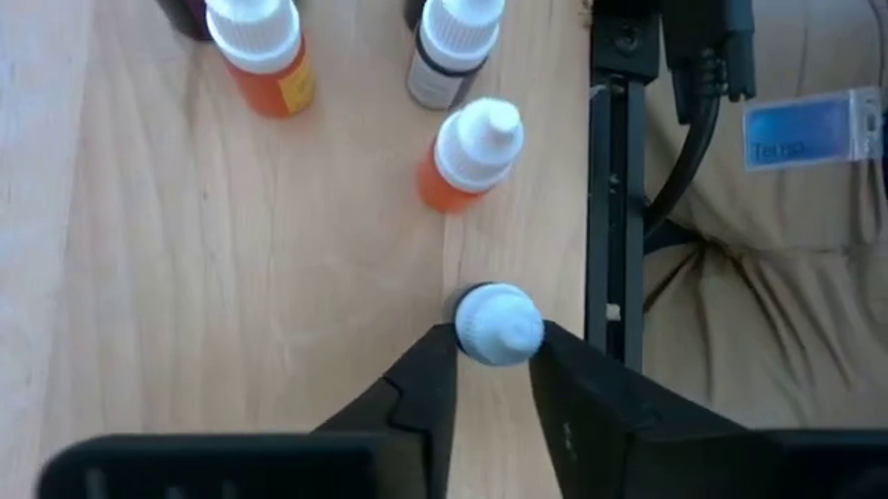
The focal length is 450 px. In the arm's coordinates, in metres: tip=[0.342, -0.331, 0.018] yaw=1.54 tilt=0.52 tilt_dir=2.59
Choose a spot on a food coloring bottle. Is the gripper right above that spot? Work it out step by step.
Food coloring bottle: pixel (496, 323)
Going straight down, the gripper lands at: (489, 333)
Error right in the picture ≈ -0.006 m
Error up in the picture ≈ 0.004 m
Picture right, in the arm's axes = (cos(yaw), sin(yaw)) = (cos(1.54), sin(1.54)) = (0.031, 1.000)
Picture up, in the arm's axes = (-sin(yaw), cos(yaw)) = (-1.000, 0.031)
Move = error right * picture right + error up * picture up = -0.006 * (0.031, 1.000) + 0.004 * (-1.000, 0.031) = (-0.004, -0.006) m
Goal = tip + move = (0.342, -0.331) + (-0.004, -0.006) = (0.338, -0.337) m
Distance to move = sqrt((-0.004)^2 + (-0.006)^2) = 0.007 m
Lined up (within 0.02 m)? 0.007 < 0.02, so yes
